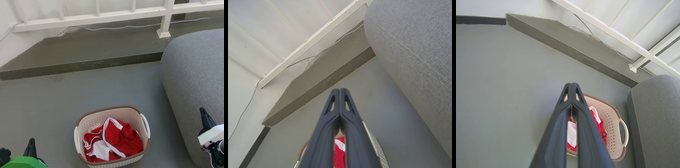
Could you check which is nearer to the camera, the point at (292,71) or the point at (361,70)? The point at (361,70)
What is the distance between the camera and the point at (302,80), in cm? About 100.7 cm
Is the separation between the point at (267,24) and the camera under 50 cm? No
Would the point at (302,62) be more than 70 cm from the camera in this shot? Yes
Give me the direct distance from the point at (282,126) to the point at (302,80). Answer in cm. About 33.5 cm
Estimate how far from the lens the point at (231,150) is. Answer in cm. About 86.5 cm
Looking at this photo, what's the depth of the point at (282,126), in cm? About 94.0 cm
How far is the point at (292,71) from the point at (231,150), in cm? About 64.6 cm
